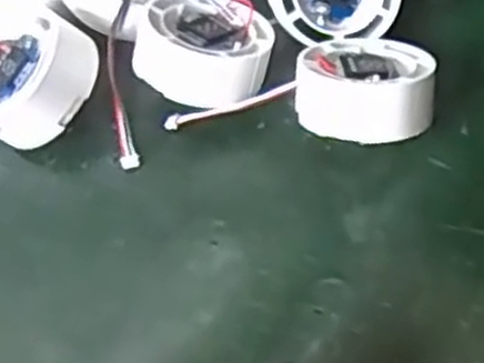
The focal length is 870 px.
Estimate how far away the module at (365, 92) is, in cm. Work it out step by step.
Endpoints: (294, 91), (435, 91)
True size ≈ 5.6 cm
Size in the image = 435 - 294 = 141 px
Depth = focal length * true size / size in the image = 870 * 5.6 / 141 = 34.6 cm
